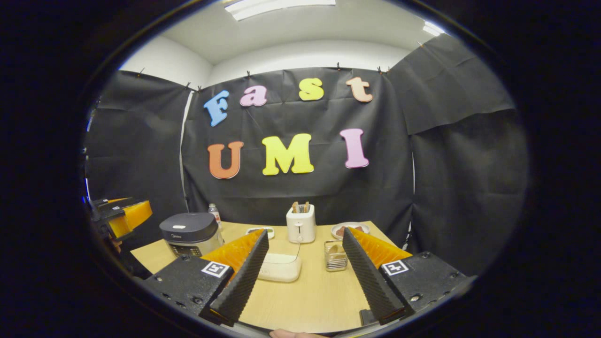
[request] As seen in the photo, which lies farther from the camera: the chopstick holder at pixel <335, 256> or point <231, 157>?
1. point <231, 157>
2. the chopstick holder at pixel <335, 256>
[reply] 1. point <231, 157>
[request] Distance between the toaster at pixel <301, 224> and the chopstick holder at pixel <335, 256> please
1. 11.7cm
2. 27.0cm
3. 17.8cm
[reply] 2. 27.0cm
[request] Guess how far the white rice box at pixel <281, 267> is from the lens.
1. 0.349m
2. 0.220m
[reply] 1. 0.349m
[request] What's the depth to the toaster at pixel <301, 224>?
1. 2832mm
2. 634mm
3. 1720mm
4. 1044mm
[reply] 2. 634mm
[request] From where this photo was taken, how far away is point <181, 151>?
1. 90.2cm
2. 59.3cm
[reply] 1. 90.2cm
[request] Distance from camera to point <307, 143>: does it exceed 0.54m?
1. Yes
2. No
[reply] 1. Yes
